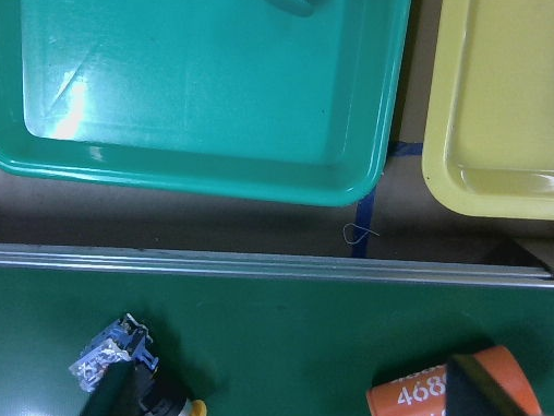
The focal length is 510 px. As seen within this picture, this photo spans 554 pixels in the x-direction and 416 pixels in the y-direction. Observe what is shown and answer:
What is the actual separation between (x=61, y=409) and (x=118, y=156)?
0.16m

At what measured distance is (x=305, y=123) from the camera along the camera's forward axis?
1.056 ft

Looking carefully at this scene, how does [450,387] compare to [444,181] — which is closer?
[450,387]

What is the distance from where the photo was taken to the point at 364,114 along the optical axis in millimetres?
307

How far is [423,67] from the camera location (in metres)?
0.31

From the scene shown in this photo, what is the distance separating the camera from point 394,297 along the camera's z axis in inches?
11.20

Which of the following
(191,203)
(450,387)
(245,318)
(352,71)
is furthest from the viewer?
(191,203)

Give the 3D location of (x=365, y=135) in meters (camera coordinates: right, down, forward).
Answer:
(0.053, -0.043, 0.307)

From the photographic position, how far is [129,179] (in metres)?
0.31

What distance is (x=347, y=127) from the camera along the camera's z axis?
0.32 metres

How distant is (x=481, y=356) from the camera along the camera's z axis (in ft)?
0.94

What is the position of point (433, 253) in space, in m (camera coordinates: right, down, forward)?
(0.106, 0.031, 0.352)

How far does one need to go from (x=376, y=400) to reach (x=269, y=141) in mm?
163

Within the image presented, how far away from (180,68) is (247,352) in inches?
6.91

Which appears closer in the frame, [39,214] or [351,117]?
[351,117]

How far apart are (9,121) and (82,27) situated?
7.5 cm

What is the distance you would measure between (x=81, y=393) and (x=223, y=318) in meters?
0.10

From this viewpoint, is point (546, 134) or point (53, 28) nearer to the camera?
point (53, 28)

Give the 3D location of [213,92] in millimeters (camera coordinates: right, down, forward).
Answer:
(-40, -73, 315)

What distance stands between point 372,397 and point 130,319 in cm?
14.1

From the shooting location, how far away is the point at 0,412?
1.002ft

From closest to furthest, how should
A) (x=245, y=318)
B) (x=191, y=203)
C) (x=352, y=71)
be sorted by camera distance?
(x=245, y=318)
(x=352, y=71)
(x=191, y=203)

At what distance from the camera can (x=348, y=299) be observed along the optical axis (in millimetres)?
285
